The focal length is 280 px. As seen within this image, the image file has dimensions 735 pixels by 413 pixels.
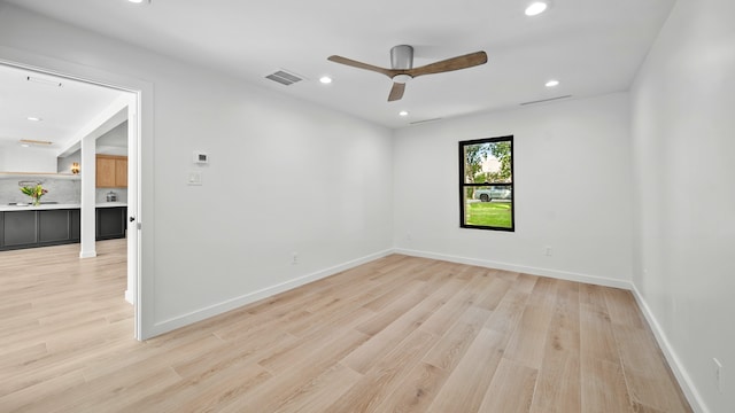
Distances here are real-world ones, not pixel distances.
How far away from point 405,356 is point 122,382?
1936 mm

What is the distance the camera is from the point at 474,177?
4898mm

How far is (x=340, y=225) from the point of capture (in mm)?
4516

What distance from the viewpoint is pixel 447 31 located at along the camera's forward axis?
2.24 metres

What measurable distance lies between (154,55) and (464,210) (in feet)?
15.0

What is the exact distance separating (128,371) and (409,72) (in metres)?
3.13

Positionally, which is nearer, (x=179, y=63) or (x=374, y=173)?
(x=179, y=63)

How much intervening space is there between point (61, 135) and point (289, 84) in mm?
6498

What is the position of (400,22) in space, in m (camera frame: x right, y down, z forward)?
(0.24, -1.37, 2.11)

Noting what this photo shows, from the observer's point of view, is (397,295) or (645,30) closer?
(645,30)

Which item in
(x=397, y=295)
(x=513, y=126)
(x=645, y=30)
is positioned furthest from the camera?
(x=513, y=126)

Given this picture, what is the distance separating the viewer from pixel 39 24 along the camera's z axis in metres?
1.97

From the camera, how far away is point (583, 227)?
12.8 ft

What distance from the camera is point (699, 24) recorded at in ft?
5.15

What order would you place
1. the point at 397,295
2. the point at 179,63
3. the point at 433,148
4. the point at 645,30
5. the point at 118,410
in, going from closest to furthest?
the point at 118,410
the point at 645,30
the point at 179,63
the point at 397,295
the point at 433,148

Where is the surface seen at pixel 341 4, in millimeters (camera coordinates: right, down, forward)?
(-173, -1360, 1903)

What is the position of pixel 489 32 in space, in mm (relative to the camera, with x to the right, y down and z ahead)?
(973, -1385, 2258)

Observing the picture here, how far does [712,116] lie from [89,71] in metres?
3.99

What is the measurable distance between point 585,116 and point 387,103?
2689 mm

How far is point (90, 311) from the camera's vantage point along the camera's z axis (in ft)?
9.70

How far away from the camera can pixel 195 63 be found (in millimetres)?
2762

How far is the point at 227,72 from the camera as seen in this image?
297 centimetres
